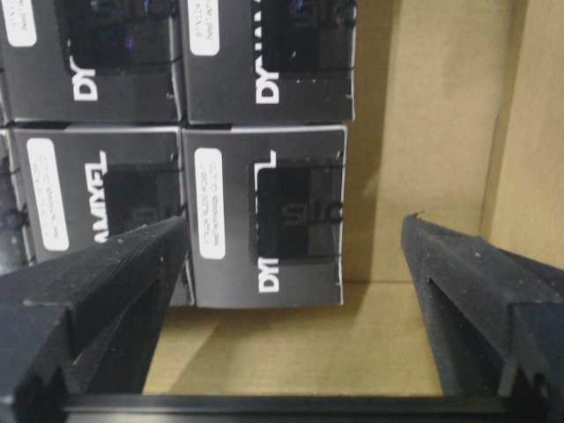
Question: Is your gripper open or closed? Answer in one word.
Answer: Open

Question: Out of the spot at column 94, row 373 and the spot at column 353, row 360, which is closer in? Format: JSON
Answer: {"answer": "spot at column 94, row 373"}

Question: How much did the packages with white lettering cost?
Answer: I can't tell their price from the photo.

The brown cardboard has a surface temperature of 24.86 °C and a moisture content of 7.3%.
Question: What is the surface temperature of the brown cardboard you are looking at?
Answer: The brown cardboard's surface temperature is 24.86 °C.

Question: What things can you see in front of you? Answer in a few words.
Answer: Black boxes, white labels, brown cardboard, gripper fingers

